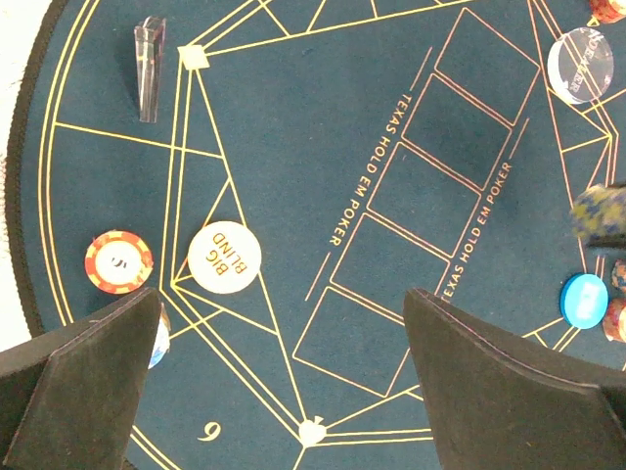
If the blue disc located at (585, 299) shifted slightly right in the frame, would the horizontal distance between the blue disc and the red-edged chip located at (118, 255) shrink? No
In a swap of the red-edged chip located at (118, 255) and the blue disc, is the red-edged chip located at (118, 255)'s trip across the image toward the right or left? Right
